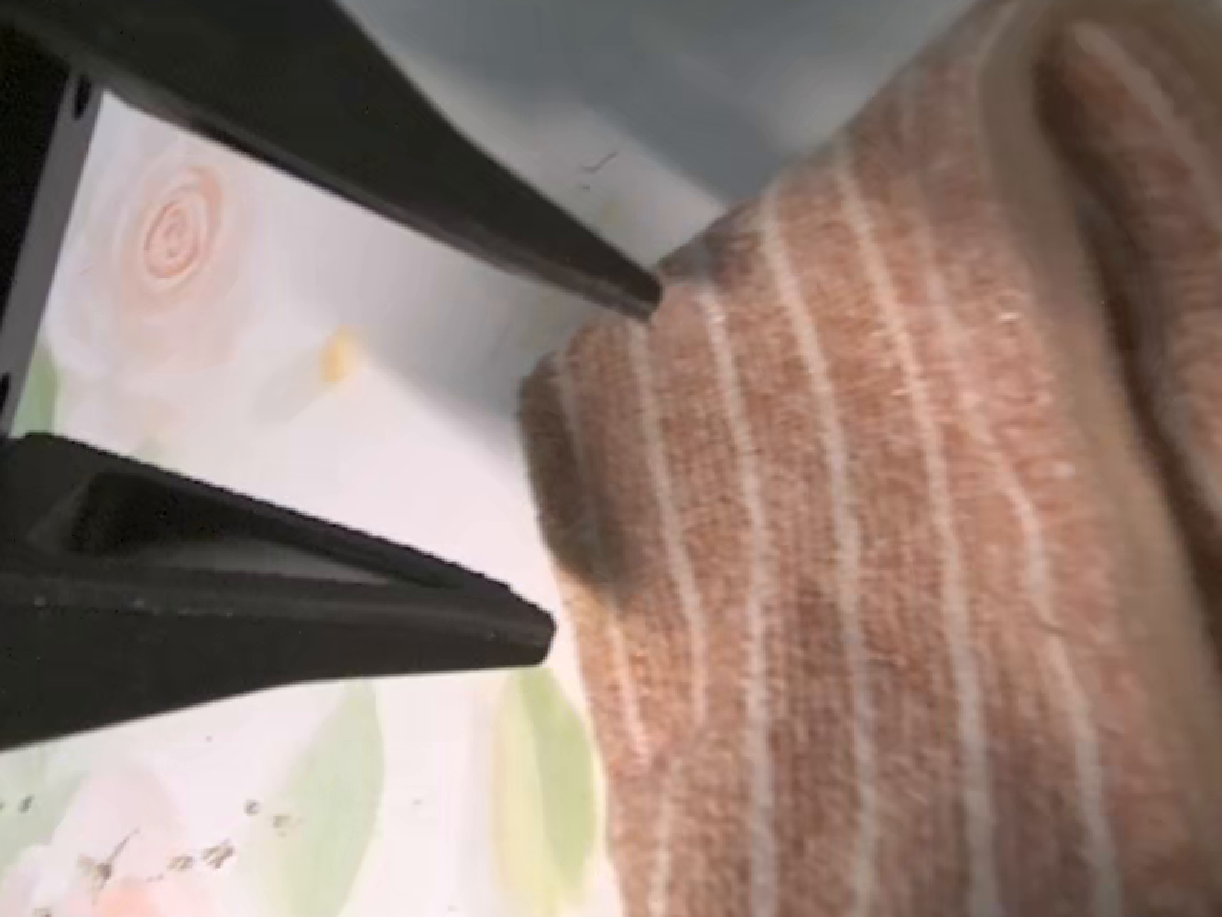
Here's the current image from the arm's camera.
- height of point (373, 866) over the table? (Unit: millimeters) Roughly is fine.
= 0
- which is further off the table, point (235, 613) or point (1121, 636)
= point (235, 613)
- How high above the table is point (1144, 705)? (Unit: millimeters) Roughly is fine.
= 39
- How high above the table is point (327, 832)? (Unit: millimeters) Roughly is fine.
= 0
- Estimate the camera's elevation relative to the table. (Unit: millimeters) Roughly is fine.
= 148
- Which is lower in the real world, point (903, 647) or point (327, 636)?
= point (903, 647)
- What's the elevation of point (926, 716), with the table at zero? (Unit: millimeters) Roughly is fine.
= 37
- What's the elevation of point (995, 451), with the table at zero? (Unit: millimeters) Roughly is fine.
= 39
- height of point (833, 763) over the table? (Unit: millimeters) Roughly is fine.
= 37
